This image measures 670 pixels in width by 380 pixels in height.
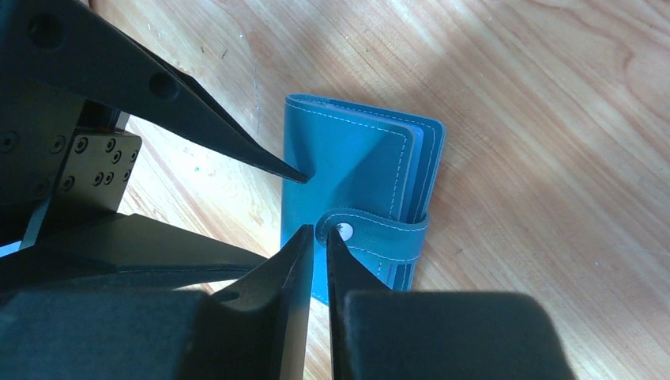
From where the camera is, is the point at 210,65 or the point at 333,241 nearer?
the point at 333,241

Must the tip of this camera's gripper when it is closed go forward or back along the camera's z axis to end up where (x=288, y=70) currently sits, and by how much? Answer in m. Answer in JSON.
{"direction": "forward", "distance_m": 0.029}

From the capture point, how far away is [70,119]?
109 mm

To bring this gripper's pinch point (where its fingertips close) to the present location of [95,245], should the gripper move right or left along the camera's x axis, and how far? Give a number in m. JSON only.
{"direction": "left", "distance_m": 0.080}

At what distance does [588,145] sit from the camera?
12.3 cm

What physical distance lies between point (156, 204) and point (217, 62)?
15.1cm

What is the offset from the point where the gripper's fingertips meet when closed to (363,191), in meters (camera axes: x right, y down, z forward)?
(0.020, -0.018, 0.001)

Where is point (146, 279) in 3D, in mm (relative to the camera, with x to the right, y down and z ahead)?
(-67, 33, 122)

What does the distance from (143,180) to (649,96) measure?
1.051 feet

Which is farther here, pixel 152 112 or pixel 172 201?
pixel 172 201

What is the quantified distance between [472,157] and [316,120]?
70 millimetres

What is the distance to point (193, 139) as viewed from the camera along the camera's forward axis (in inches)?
4.66

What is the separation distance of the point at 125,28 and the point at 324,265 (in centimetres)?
21.6

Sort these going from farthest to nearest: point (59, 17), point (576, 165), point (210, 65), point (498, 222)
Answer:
1. point (210, 65)
2. point (498, 222)
3. point (576, 165)
4. point (59, 17)

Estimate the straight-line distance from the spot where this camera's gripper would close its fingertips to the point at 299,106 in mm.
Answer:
59

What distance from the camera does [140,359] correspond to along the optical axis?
1.17 inches

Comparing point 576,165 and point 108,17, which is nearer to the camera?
point 576,165

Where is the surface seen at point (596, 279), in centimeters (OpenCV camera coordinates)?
(10.6, 3.7, 13.6)

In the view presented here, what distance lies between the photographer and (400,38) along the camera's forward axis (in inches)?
5.69

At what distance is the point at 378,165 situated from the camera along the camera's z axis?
14.2 cm

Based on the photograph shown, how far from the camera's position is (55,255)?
0.108 metres

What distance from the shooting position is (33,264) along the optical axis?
10.0 cm

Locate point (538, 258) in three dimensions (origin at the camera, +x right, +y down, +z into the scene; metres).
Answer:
(0.088, 0.030, 0.145)

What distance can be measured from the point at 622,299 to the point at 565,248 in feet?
0.092

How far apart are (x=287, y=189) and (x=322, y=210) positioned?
2.5 centimetres

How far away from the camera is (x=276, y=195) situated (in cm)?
21.3

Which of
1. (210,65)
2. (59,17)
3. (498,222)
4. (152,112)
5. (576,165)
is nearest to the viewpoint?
(59,17)
